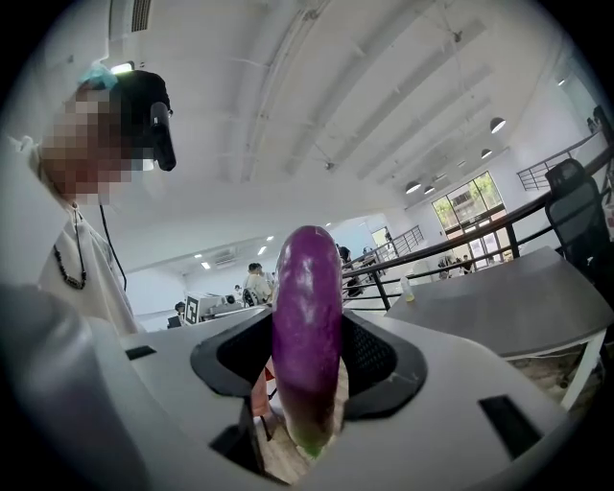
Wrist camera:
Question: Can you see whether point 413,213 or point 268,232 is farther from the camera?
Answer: point 413,213

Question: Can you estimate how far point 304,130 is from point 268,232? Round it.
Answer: ~2.1 m

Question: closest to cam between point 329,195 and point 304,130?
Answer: point 304,130

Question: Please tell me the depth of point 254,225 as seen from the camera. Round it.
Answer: ~2.6 m

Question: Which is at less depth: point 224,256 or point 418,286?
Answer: point 418,286

